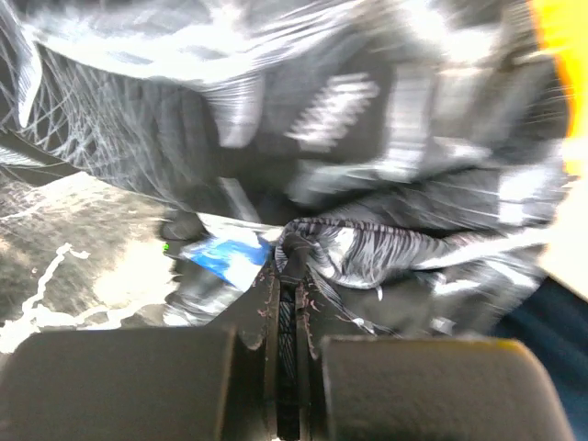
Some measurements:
measured depth of the small blue-and-white label at pixel (225, 257) (cm) = 17
Euclidean the small blue-and-white label at pixel (225, 257)–point (240, 192) (cm) = 3
foreground pick, point (248, 216) vs point (74, 107) = point (74, 107)
viewer distance to point (468, 423) (cm) = 3
point (507, 203) distance from viewpoint (cm) = 20
point (240, 192) z-depth (cm) = 17
